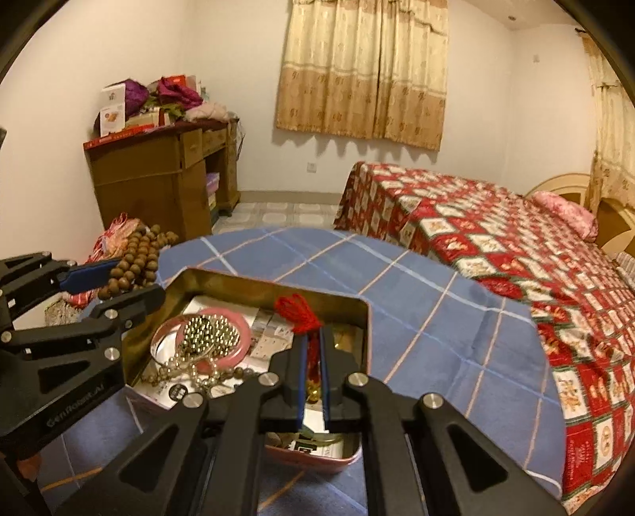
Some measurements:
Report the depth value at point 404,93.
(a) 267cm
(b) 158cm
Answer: b
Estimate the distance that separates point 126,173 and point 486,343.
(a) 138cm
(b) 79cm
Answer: a
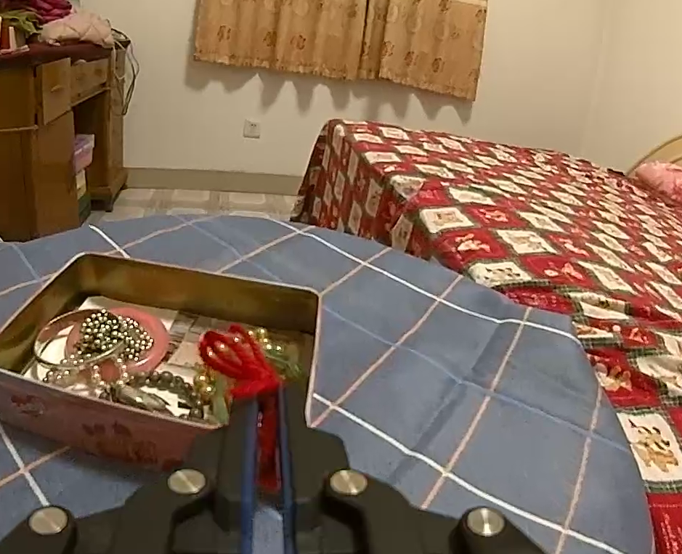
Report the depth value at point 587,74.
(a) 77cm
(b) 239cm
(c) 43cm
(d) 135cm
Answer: b
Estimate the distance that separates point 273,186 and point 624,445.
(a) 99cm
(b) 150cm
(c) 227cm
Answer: c
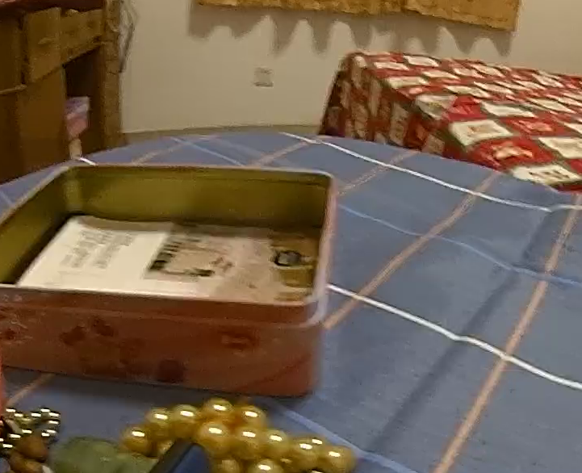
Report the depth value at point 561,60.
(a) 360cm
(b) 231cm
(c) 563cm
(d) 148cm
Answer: b
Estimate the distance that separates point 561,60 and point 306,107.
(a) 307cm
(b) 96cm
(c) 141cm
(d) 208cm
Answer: c
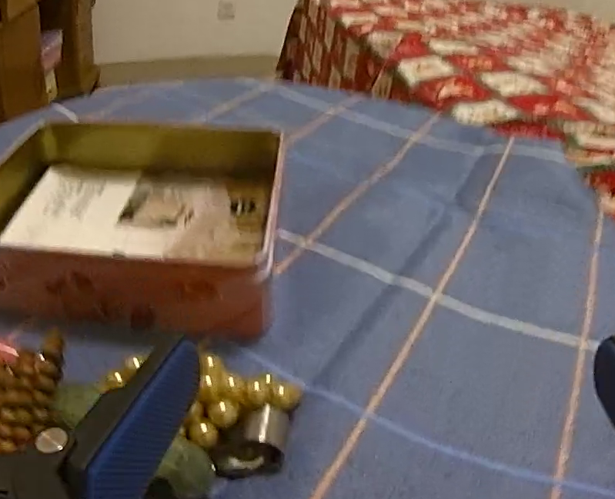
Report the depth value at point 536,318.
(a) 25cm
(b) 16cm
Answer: a
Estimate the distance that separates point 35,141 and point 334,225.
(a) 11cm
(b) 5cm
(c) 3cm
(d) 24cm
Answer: d
